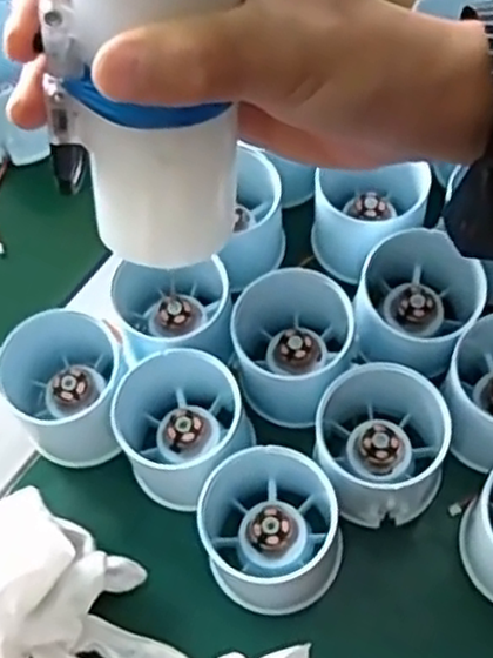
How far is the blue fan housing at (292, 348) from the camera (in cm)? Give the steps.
Edge pixels: (292, 267), (292, 429)
True span ≈ 7.1 cm
Apparent span = 429 - 267 = 162 px
Focal length ≈ 850 px
Depth = focal length · true span / apparent span = 850 · 7.1 / 162 = 37.3 cm
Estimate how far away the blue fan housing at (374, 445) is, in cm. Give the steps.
Edge pixels: (377, 362), (377, 529)
True span ≈ 6.9 cm
Apparent span = 529 - 362 = 167 px
Depth = focal length · true span / apparent span = 850 · 6.9 / 167 = 35.1 cm
